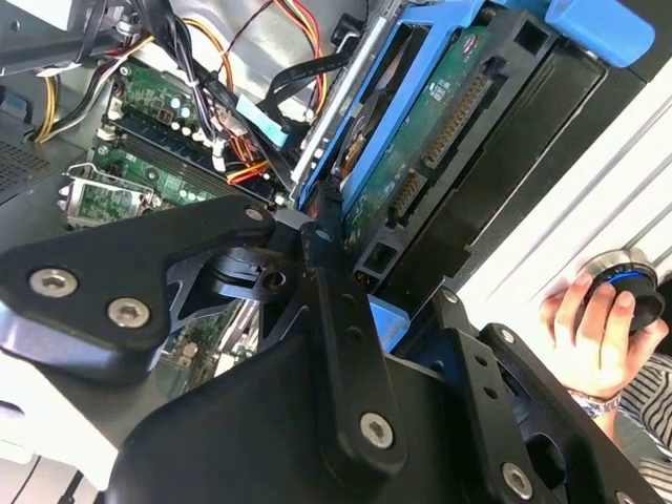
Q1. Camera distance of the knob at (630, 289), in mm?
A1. approximately 380 mm

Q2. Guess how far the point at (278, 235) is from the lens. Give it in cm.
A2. approximately 11 cm

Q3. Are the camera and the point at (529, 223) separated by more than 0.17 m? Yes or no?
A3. yes

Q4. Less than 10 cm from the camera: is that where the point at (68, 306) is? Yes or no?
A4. yes

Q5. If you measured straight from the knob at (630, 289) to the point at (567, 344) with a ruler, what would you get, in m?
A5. approximately 0.08 m

